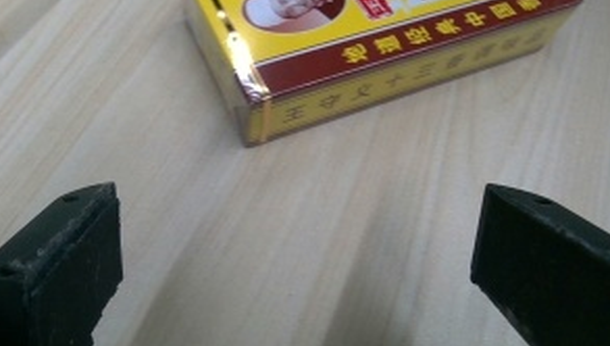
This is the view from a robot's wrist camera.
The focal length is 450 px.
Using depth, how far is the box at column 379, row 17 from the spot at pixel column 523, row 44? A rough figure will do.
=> Close to 6cm.
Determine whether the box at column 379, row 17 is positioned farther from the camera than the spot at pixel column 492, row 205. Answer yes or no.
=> yes
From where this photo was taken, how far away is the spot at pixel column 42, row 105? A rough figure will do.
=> 14cm from the camera.
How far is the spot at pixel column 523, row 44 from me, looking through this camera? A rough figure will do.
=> Maybe 17cm.
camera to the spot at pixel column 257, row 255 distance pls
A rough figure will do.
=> Roughly 12cm from the viewpoint.
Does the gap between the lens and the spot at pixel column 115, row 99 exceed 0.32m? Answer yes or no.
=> no
